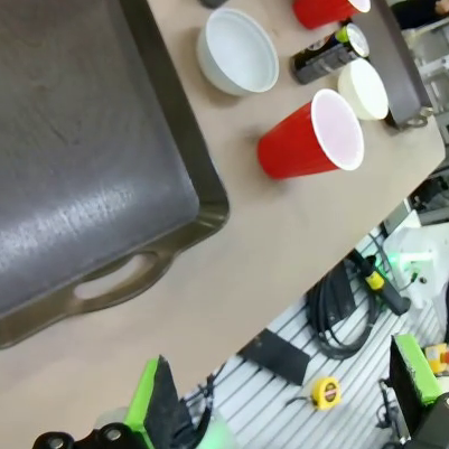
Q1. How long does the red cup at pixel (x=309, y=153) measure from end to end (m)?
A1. 0.124 metres.

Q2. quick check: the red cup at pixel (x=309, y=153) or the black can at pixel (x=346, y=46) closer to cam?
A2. The red cup.

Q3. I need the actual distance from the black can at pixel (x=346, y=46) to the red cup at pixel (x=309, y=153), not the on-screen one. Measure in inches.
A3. 7.6 inches.

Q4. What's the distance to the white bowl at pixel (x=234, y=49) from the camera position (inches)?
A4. 19.4 inches.

